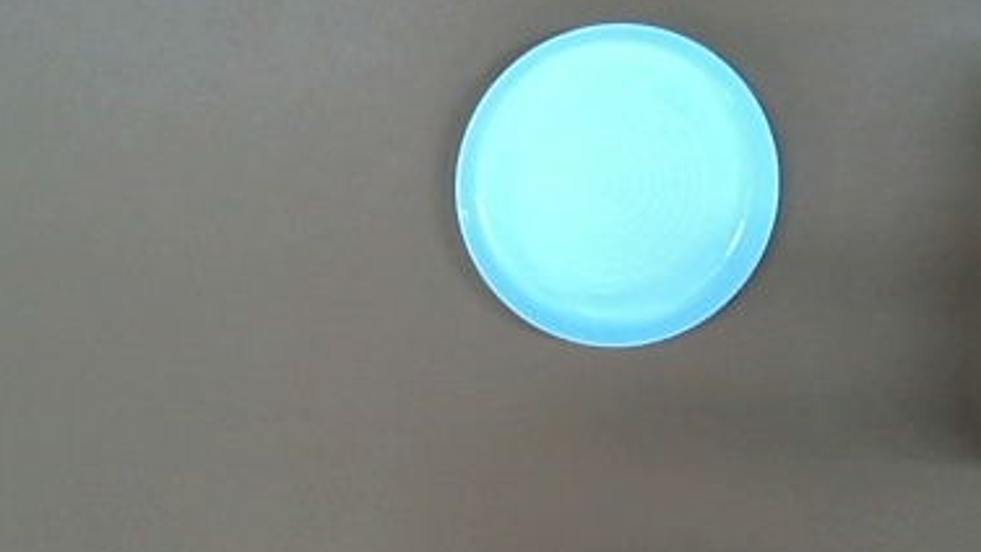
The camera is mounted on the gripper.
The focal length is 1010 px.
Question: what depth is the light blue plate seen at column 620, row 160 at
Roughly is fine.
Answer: 59cm.

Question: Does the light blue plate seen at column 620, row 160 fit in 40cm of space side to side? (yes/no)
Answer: Yes.

